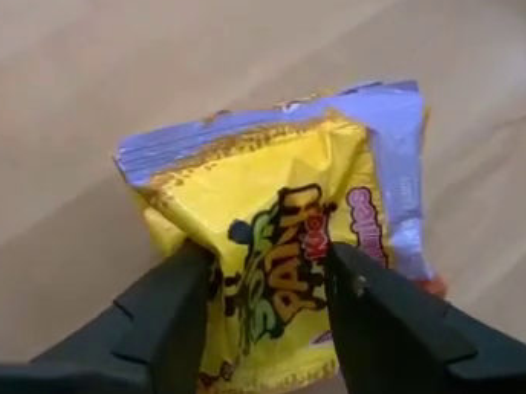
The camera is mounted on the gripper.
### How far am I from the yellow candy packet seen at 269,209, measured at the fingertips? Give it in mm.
20 mm

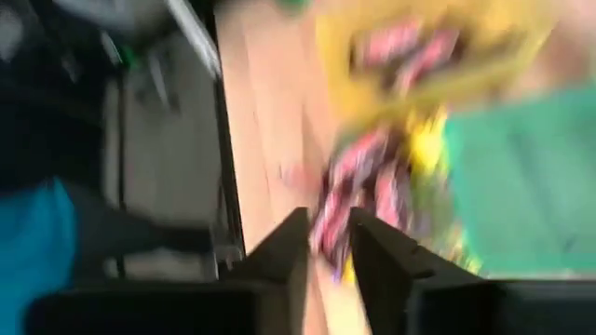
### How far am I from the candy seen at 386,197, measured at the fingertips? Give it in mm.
180 mm

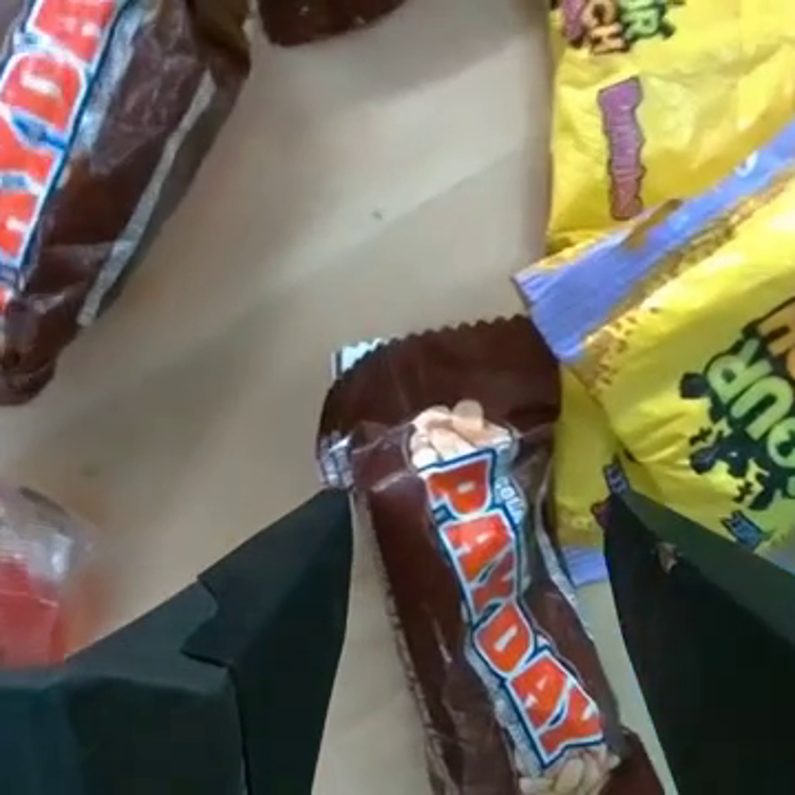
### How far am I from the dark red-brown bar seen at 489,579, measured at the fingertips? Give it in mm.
8 mm

